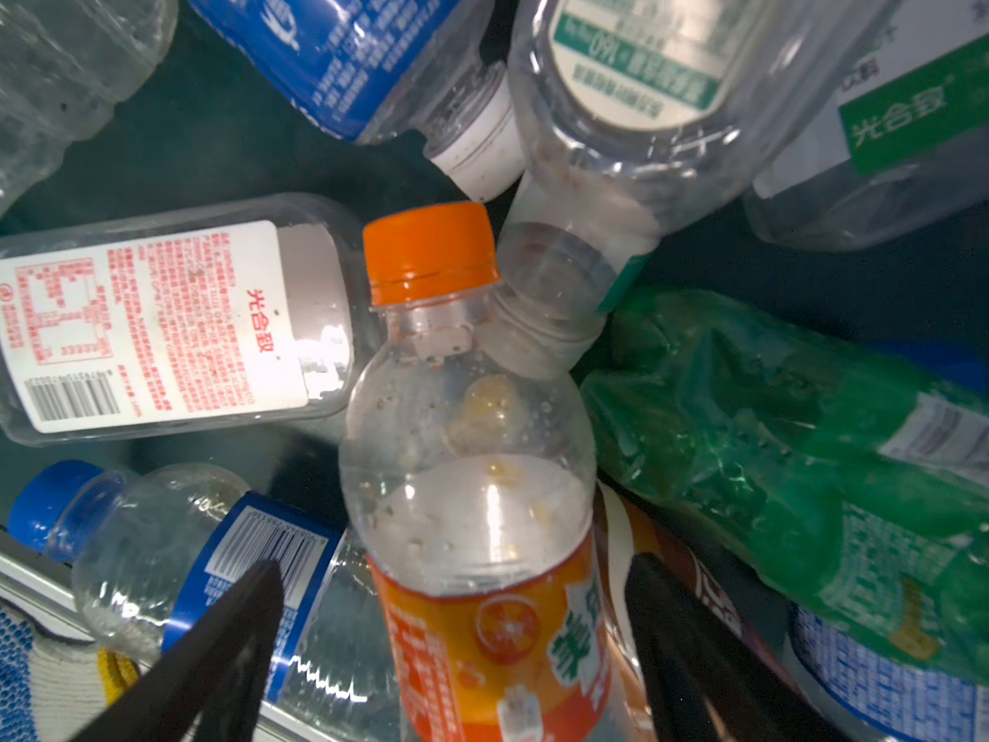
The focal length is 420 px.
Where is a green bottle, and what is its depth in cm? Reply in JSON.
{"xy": [842, 465], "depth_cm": 10.5}
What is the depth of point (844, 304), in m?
0.149
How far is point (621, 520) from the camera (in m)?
0.138
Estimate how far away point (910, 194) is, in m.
0.103
